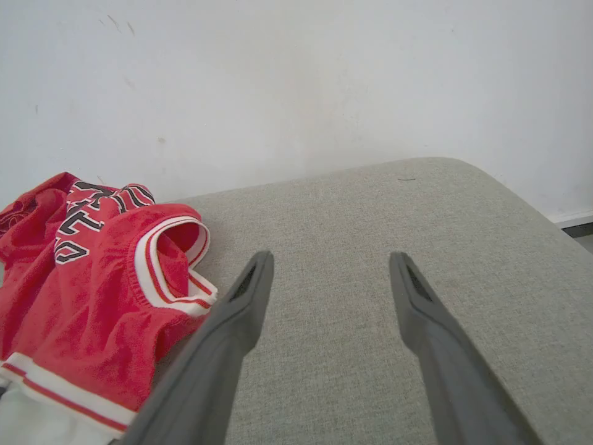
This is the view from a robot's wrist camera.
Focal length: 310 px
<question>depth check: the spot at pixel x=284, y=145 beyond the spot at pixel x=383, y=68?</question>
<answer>Yes.</answer>
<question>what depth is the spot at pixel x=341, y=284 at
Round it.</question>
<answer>23 centimeters.</answer>
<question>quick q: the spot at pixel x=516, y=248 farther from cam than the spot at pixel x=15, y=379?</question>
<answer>Yes.</answer>
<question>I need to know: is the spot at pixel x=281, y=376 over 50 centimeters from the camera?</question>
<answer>No.</answer>
